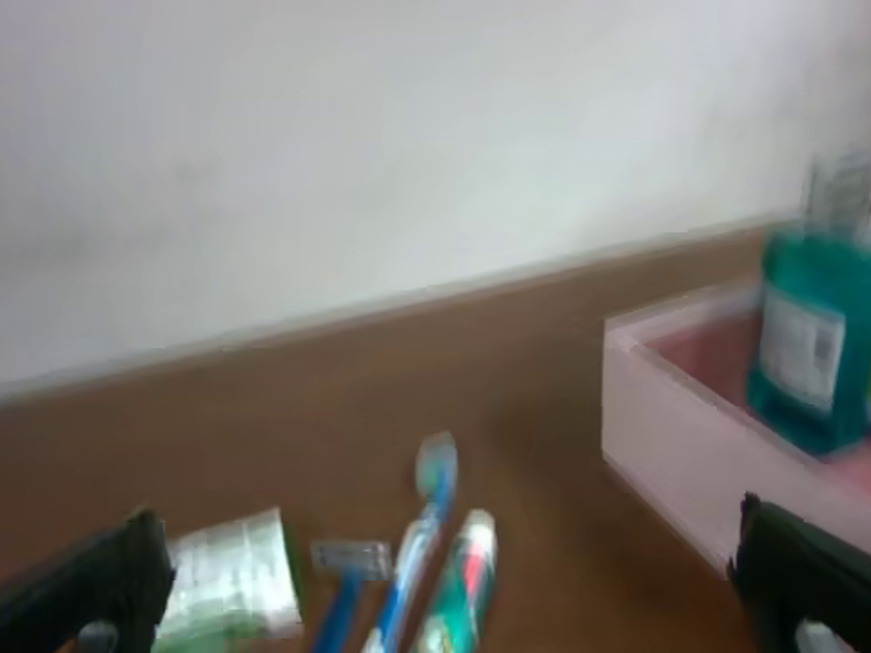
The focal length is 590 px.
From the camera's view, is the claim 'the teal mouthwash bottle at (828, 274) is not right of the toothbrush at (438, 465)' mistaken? Yes
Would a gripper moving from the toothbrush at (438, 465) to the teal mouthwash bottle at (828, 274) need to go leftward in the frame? No
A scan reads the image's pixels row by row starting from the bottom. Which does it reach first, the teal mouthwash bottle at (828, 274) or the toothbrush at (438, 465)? The toothbrush
